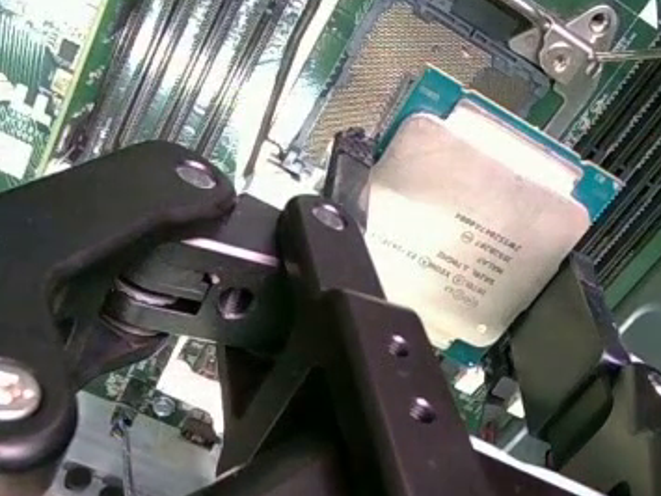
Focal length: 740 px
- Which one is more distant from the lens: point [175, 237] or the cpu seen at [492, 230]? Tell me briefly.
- The more distant is the cpu seen at [492, 230].
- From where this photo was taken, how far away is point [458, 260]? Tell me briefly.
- It's about 15 cm away.
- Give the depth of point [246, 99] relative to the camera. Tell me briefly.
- Maybe 20 cm.
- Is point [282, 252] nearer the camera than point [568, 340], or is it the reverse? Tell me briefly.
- It's point [282, 252].
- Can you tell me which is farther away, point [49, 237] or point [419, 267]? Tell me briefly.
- The more distant is point [419, 267].
